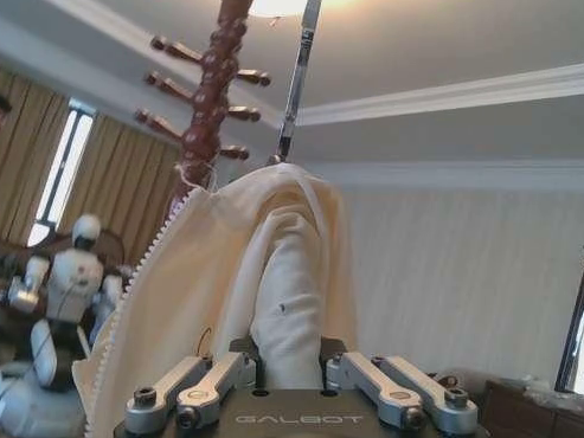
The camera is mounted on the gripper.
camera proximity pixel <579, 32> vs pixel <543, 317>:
pixel <579, 32>
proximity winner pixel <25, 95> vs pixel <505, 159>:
pixel <505, 159>
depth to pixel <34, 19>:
3.41 m
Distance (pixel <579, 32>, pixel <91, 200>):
4.42 m
